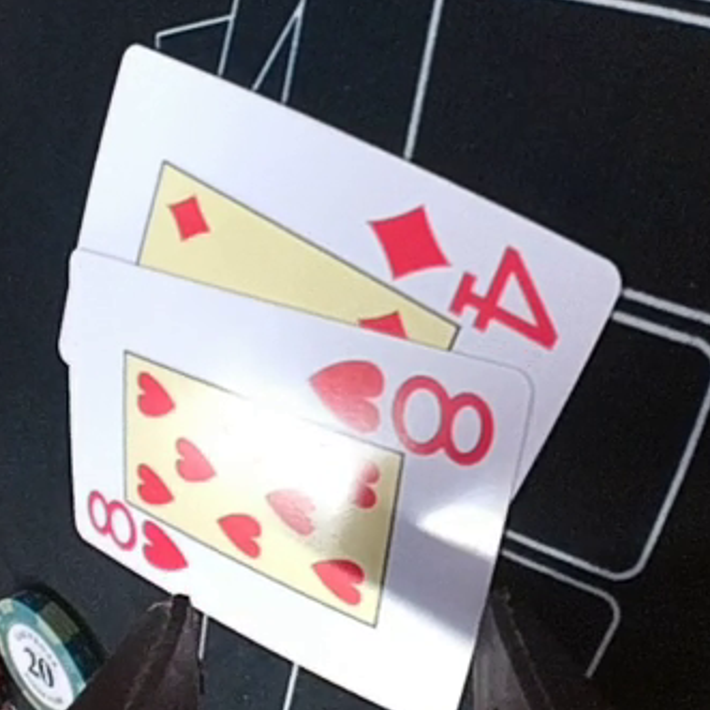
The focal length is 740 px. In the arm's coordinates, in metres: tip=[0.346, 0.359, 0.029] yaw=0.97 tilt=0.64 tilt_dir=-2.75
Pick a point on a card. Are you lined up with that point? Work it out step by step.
Card: at (297, 468)
Spot straight below the gripper: (382, 599)
Error right in the picture ≈ -0.015 m
Error up in the picture ≈ 0.019 m
Picture right, in the arm's axes = (cos(yaw), sin(yaw)) = (cos(0.97), sin(0.97)) = (0.565, 0.825)
Picture up, in the arm's axes = (-sin(yaw), cos(yaw)) = (-0.825, 0.565)
Move = error right · picture right + error up · picture up = -0.015 · (0.565, 0.825) + 0.019 · (-0.825, 0.565) = (-0.024, -0.002) m
New position = tip + move = (0.346, 0.359) + (-0.024, -0.002) = (0.322, 0.357) m
Length of the move = √((-0.024)² + (-0.002)²) = 0.024 m
Lined up (within 0.02 m)? 0.024 ≥ 0.02, so no
